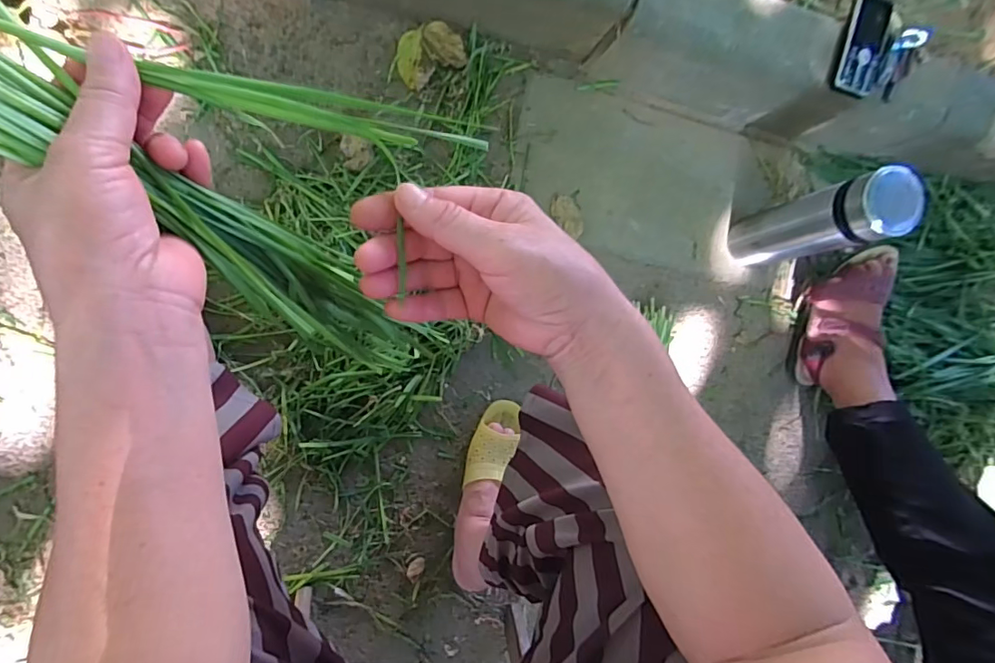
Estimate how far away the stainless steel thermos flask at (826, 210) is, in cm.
72.6
